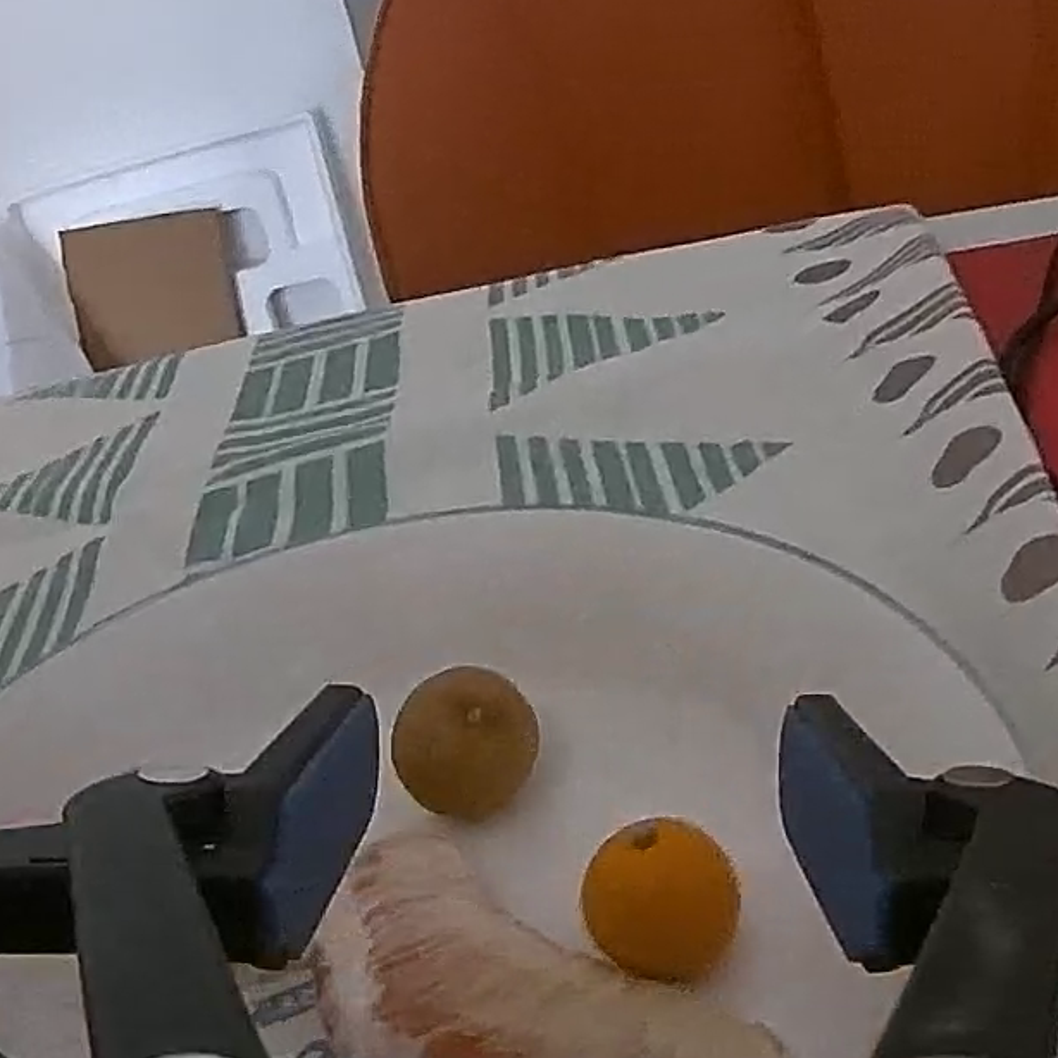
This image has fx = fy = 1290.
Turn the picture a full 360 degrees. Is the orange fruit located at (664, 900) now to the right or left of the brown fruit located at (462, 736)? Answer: right
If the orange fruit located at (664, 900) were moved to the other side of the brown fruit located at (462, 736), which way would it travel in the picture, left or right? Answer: left
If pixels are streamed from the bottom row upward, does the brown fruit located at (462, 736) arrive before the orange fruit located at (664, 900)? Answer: no
